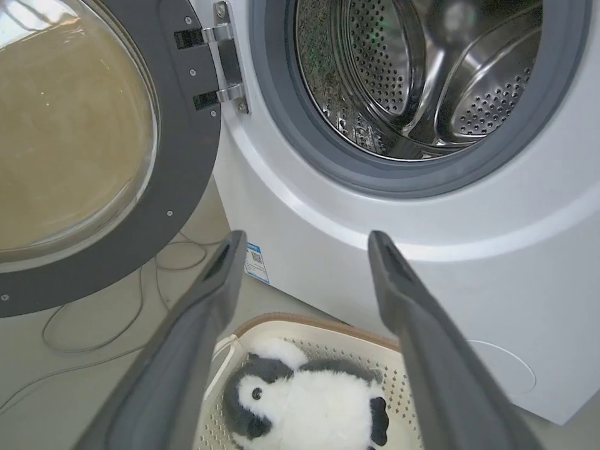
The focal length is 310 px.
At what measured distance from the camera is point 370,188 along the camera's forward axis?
399 millimetres

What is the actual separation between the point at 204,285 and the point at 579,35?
30.4 centimetres

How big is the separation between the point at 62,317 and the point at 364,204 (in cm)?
76.2

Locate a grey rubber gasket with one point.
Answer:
(277, 112)

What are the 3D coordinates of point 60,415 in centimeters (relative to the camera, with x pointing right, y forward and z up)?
(-42.4, 52.7, -33.9)

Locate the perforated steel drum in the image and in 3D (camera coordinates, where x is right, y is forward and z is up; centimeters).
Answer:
[422,68], at (25.0, 61.6, 32.0)

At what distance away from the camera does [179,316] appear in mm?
77

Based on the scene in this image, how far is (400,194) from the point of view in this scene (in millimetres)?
374

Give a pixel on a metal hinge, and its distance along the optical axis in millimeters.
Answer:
[228, 59], 403 millimeters

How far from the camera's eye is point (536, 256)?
297 mm

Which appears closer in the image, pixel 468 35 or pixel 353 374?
pixel 353 374

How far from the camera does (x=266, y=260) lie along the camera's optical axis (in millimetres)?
620

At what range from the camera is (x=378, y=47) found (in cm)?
65.0

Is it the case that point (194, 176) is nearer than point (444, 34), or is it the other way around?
point (194, 176)

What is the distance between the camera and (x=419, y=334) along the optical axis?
7.0 cm

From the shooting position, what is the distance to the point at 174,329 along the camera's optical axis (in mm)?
73

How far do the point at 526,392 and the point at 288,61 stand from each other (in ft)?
1.806

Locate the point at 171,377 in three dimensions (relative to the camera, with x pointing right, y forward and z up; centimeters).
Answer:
(-2.7, 6.3, -3.1)

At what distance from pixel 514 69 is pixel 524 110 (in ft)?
1.227

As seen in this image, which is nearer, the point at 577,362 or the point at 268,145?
the point at 577,362

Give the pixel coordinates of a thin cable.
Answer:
[94, 347]
